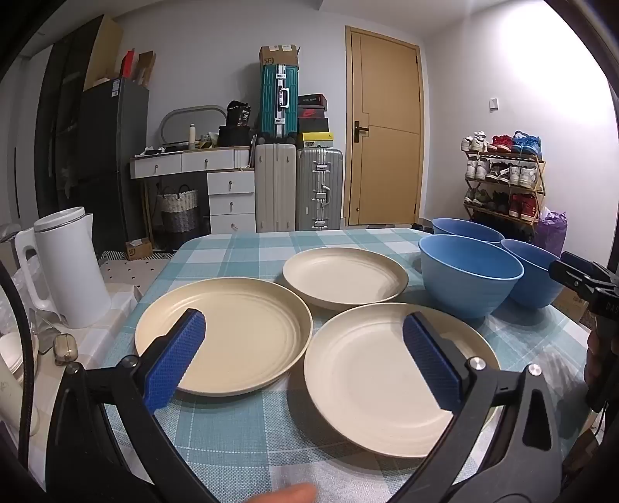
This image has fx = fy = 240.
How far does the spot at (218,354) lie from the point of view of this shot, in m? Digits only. 0.259
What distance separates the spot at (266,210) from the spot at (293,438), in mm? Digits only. 2064
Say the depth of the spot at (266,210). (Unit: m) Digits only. 2.143
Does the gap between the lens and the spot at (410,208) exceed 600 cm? No.
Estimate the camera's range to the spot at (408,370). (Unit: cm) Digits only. 22.9
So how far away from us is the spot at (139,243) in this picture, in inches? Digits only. 73.8
